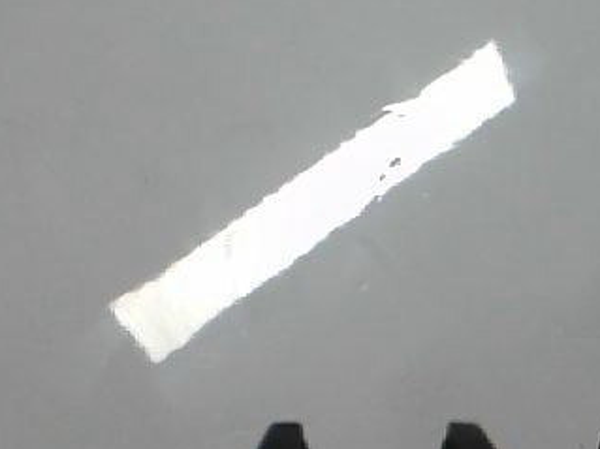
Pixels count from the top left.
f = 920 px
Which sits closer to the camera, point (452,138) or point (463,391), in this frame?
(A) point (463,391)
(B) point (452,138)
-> A
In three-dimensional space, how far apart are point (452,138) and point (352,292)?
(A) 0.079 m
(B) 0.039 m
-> A
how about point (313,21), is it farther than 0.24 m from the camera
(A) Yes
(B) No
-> A
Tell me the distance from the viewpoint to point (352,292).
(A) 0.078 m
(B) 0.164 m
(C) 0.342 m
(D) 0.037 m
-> C
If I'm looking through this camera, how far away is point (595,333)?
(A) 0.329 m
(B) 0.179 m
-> A
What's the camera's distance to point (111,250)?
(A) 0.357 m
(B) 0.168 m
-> A
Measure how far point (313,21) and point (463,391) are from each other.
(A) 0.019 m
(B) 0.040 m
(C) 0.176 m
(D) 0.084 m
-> C
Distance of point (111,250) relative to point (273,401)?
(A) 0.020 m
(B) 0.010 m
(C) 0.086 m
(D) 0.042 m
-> C
